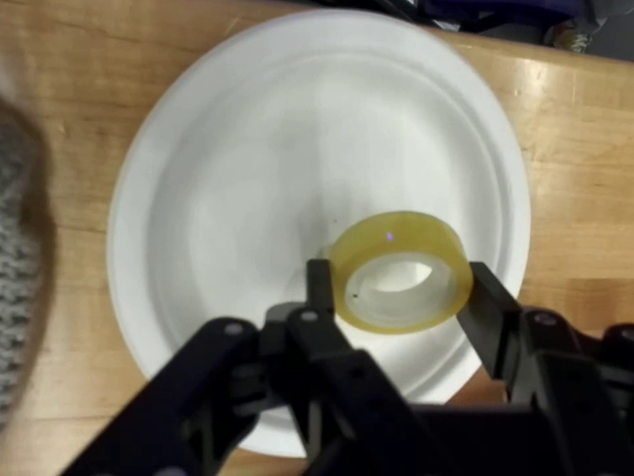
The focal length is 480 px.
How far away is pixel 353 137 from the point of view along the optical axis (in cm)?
17.2

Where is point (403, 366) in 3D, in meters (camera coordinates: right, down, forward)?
(0.034, 0.051, 0.193)

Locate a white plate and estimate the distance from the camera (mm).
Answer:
(283,133), 163 mm

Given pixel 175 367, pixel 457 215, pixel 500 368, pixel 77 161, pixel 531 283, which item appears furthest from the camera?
pixel 531 283

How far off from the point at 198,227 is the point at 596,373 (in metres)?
0.12

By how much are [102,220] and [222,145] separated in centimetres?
5.0

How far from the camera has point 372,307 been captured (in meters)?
0.16

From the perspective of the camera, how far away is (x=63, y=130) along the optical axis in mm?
155

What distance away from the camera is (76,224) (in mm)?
162

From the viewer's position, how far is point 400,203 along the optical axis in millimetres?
183

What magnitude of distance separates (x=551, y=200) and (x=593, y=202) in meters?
0.02

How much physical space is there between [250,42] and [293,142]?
35mm

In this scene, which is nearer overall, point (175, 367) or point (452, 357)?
point (175, 367)

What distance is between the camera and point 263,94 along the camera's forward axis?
15.3 cm

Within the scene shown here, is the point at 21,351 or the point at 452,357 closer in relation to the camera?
the point at 21,351

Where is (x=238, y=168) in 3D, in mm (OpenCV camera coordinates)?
(-26, -23, 161)

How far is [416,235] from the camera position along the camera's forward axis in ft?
0.48

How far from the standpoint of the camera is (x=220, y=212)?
0.16 meters
